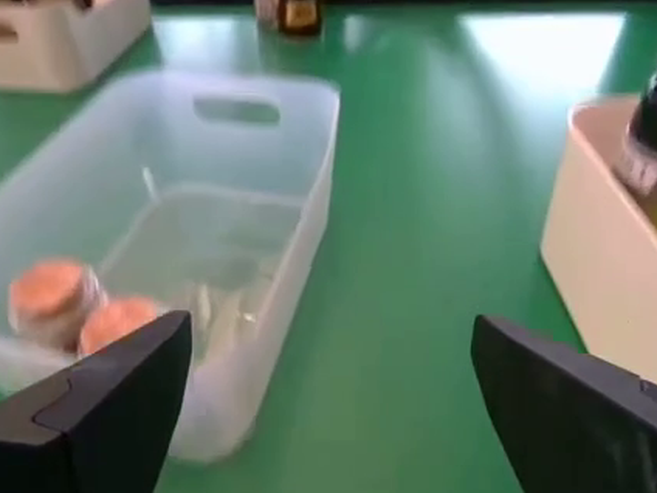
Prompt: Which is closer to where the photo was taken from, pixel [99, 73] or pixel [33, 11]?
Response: Pixel [33, 11].

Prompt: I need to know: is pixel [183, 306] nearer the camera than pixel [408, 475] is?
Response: No.

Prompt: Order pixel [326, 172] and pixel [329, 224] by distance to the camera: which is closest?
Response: Pixel [326, 172].

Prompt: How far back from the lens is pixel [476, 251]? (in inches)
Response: 11.7 inches.

